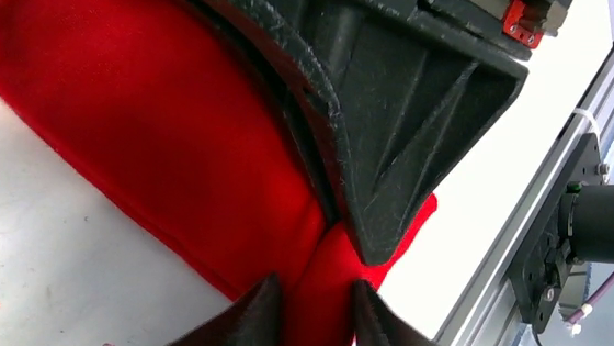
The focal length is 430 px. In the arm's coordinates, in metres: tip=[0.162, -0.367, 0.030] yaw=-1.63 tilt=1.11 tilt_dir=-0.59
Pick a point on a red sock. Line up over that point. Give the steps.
Red sock: at (118, 74)
Going straight down, the gripper lands at: (315, 286)
Gap right in the image ≈ -0.060 m
Gap up in the image ≈ 0.062 m
Image right, in the arm's axes = (cos(yaw), sin(yaw)) = (cos(-1.63), sin(-1.63)) = (-0.059, -0.998)
Image up, in the arm's axes = (-sin(yaw), cos(yaw)) = (0.998, -0.059)
Move = gap right · image right + gap up · image up = -0.060 · (-0.059, -0.998) + 0.062 · (0.998, -0.059) = (0.065, 0.056) m
Target = tip + move = (0.162, -0.367) + (0.065, 0.056) = (0.227, -0.311) m
Distance to move = √(0.065² + 0.056²) = 0.086 m
Lined up before the move (within 0.02 m)? 0.086 ≥ 0.02, so no
